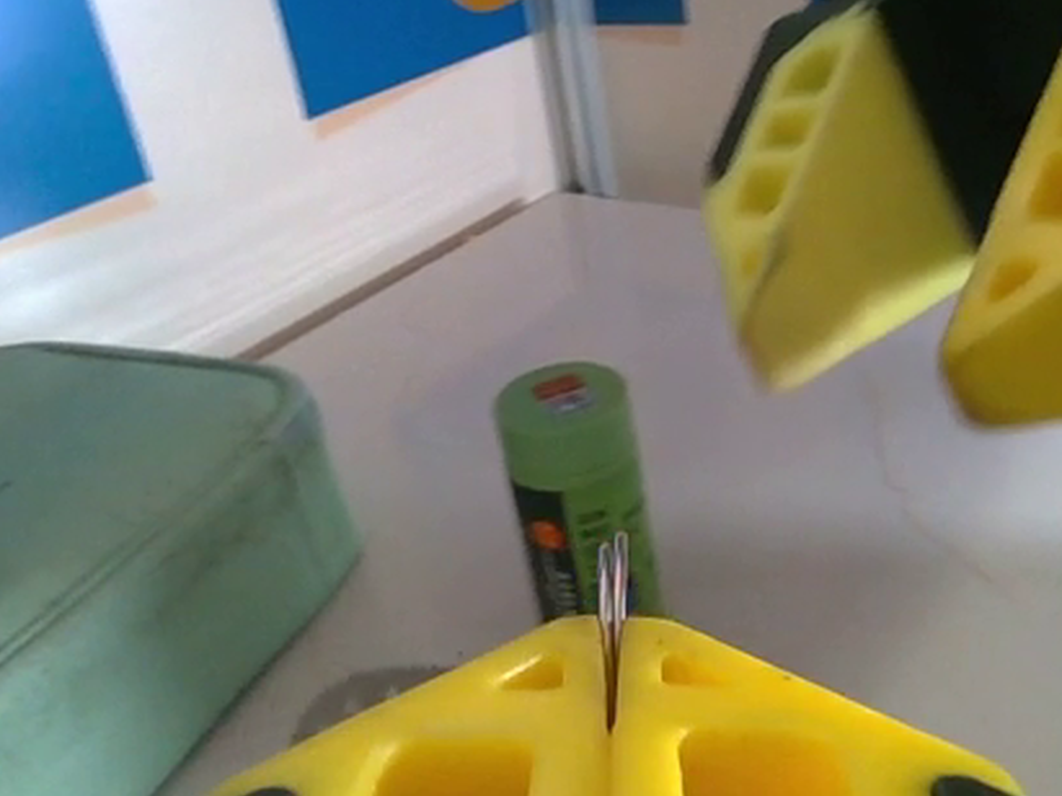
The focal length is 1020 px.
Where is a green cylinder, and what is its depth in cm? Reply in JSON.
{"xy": [564, 414], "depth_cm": 35.6}
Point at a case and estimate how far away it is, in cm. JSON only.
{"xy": [37, 564], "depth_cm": 34.8}
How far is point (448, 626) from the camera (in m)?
0.420
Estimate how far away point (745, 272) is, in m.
0.162
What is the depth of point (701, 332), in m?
0.623
